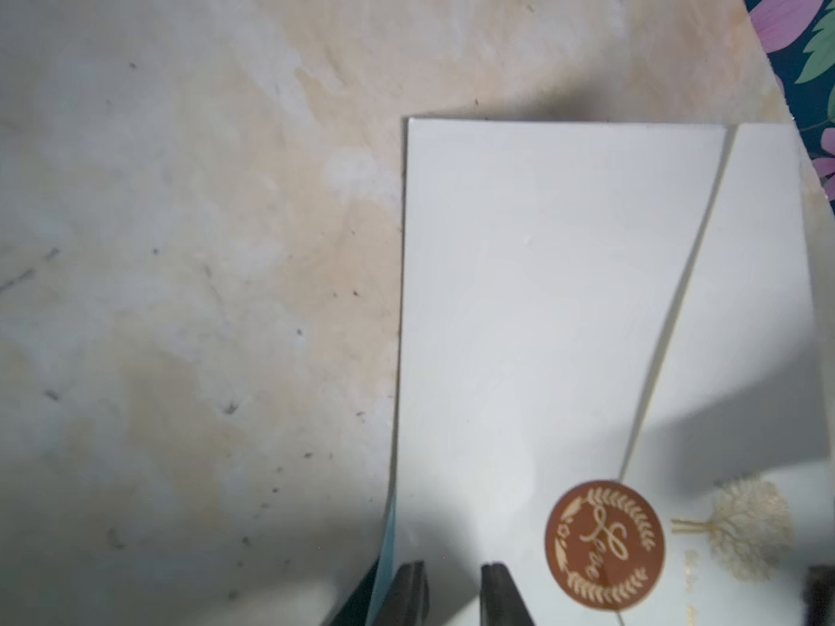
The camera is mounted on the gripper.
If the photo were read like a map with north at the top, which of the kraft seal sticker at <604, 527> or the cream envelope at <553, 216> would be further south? the kraft seal sticker
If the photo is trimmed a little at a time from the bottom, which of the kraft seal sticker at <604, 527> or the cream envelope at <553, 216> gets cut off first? the kraft seal sticker
